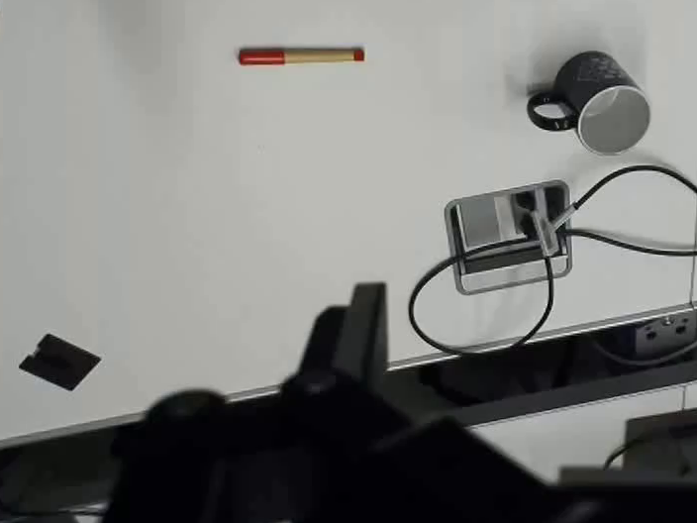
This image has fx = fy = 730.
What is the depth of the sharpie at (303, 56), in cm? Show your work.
Physical span ≈ 13.4 cm
Edge pixels: (238, 56), (364, 56)
Apparent span = 364 - 238 = 126 px
Depth = focal length · physical span / apparent span = 730 · 13.4 / 126 = 77.6 cm
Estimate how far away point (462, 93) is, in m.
0.83
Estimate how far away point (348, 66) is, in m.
0.80
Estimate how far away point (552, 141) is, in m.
0.88
